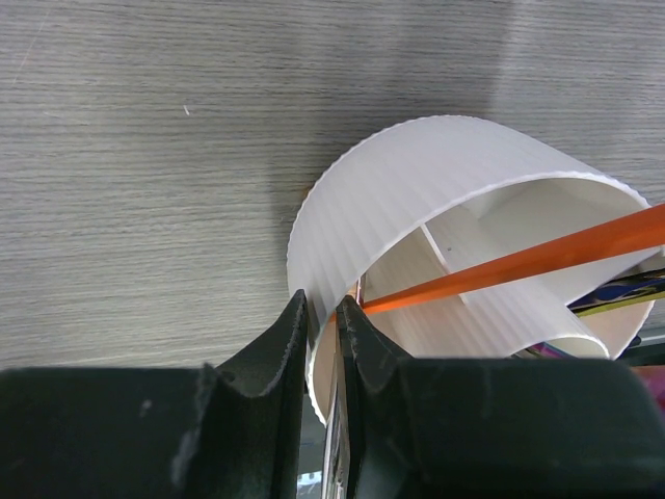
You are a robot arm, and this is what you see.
Input: In image terms, is the orange chopstick at pixel x=521, y=264 left of the end effector? Answer in JSON.
Output: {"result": false}
Input: Where does the cup at pixel x=415, y=188 sit, left or right, with respect to the gripper? Answer in JSON.
Output: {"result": "right"}
Input: How far does the hand need to go straight ahead to be even with the cup at pixel x=415, y=188 in millimetres? Answer in JSON.
Output: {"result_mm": 18}
Input: Need depth of the orange chopstick at pixel x=521, y=264 from the camera. Answer in millimetres. Answer in JSON.
Output: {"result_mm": 108}
